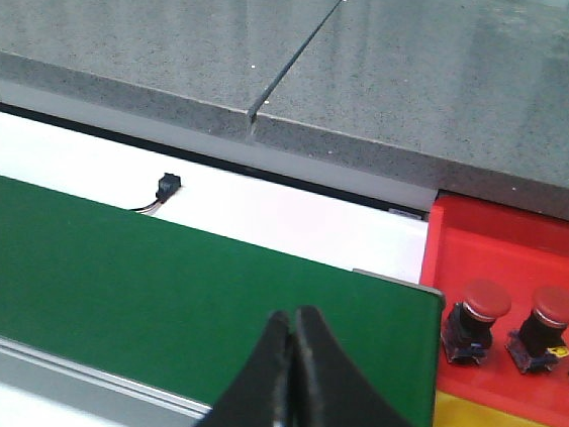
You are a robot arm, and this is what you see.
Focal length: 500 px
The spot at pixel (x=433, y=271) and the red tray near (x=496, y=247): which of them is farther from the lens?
the red tray near (x=496, y=247)
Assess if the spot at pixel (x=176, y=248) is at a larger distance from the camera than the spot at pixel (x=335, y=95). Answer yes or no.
no
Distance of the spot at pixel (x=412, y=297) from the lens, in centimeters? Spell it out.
forty centimetres
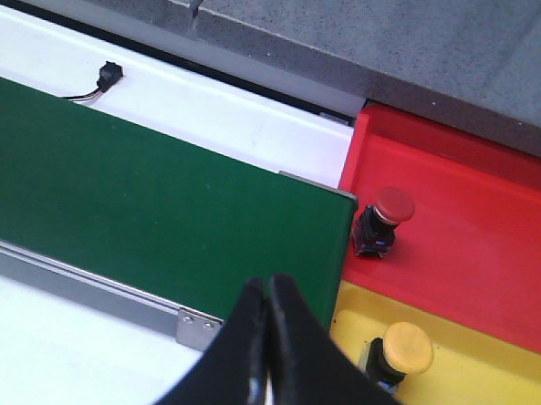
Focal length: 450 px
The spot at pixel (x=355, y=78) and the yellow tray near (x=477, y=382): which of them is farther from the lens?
the spot at pixel (x=355, y=78)
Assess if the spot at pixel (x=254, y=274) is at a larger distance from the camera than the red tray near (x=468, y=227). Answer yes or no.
no
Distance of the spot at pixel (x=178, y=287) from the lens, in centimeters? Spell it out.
thirty-four centimetres
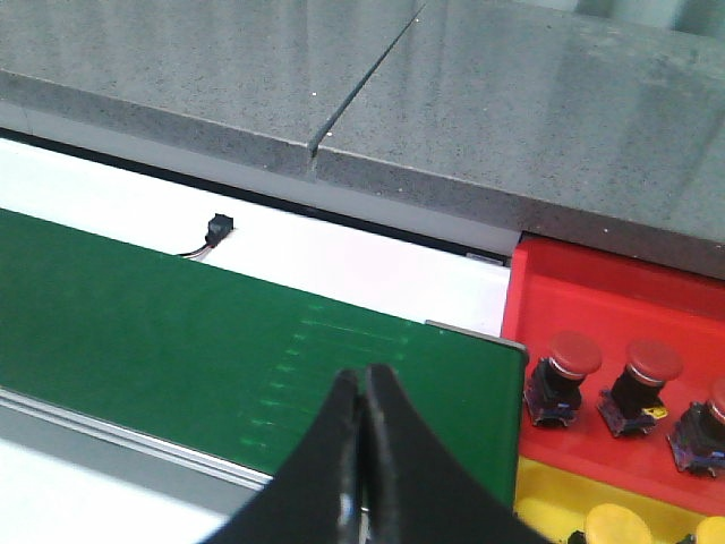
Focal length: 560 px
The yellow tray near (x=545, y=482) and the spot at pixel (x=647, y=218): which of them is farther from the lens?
the spot at pixel (x=647, y=218)
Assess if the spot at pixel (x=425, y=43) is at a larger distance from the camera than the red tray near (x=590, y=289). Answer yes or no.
yes
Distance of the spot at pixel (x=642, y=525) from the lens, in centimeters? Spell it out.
thirty-one centimetres
